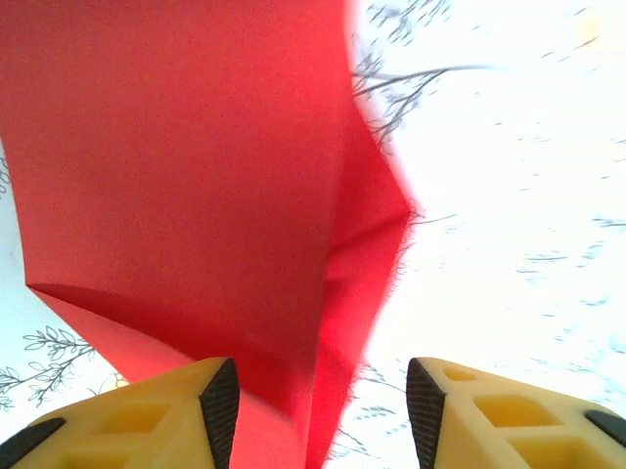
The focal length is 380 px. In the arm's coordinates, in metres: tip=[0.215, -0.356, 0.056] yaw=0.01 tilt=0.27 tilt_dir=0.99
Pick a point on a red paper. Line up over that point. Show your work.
Red paper: at (201, 175)
Spot straight below the gripper: (305, 308)
Gap right in the picture ≈ -0.032 m
Gap up in the picture ≈ 0.047 m
Picture right, in the arm's axes = (cos(yaw), sin(yaw)) = (cos(0.01), sin(0.01)) = (1.000, 0.010)
Picture up, in the arm's axes = (-sin(yaw), cos(yaw)) = (-0.010, 1.000)
Move = gap right × picture right + gap up × picture up = -0.032 × (1.000, 0.010) + 0.047 × (-0.010, 1.000) = (-0.032, 0.047) m
New position = tip + move = (0.215, -0.356) + (-0.032, 0.047) = (0.183, -0.309) m
Distance to move = √((-0.032)² + 0.047²) = 0.057 m
Lined up to begin with (within 0.02 m)? 0.057 ≥ 0.02, so no
